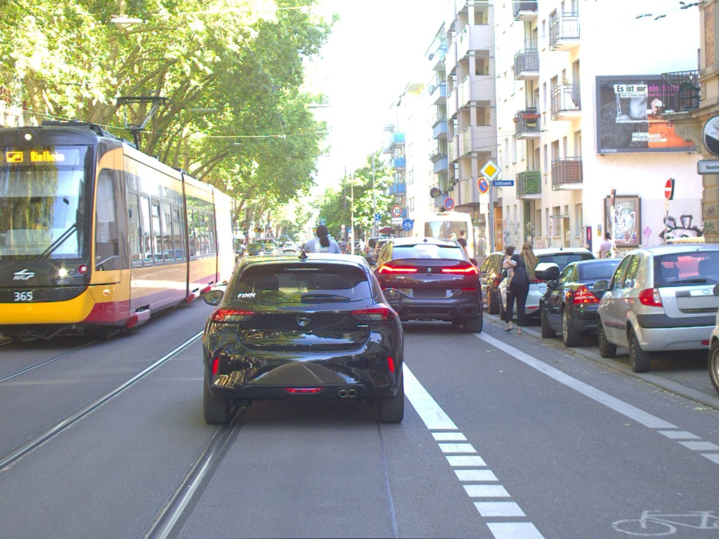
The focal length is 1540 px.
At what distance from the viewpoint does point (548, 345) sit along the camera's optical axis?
23.9 m

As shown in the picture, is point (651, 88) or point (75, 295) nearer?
point (75, 295)

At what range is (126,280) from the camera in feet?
80.4

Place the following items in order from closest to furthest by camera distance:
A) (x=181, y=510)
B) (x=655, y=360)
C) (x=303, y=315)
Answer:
(x=181, y=510) < (x=303, y=315) < (x=655, y=360)

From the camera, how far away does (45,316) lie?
23570 mm

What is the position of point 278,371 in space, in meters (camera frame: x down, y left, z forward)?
(0.81, 0.65, 12.25)

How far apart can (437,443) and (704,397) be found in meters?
4.52

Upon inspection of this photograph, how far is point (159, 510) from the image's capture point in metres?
8.95

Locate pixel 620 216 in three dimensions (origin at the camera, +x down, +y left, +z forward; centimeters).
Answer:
(-190, -944, 5586)

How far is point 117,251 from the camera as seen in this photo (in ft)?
79.1

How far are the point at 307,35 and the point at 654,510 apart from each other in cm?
6097

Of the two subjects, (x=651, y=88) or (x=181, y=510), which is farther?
(x=651, y=88)

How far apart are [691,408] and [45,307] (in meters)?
11.9

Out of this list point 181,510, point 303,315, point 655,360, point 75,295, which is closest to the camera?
point 181,510

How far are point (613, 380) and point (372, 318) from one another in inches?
252

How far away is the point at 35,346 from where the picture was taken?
2402 cm

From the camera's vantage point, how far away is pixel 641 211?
183 feet

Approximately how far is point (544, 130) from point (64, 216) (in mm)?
45805

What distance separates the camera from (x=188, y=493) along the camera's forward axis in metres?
9.52

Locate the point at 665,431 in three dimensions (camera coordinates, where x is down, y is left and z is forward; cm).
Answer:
(133, -253, 1278)

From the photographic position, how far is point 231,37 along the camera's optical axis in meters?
60.1

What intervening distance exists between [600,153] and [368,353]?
45.7 meters

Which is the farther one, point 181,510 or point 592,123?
point 592,123
